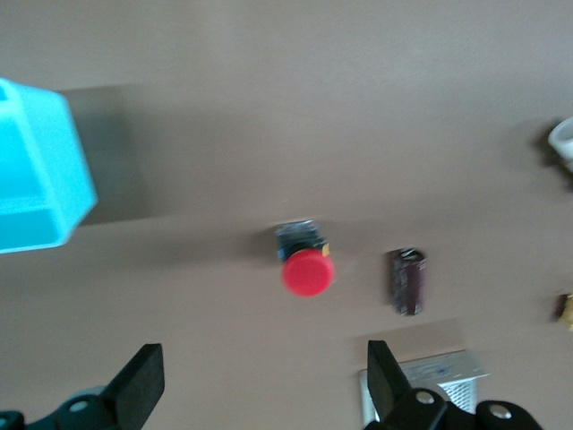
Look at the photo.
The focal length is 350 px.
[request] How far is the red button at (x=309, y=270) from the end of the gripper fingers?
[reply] 9.8 centimetres
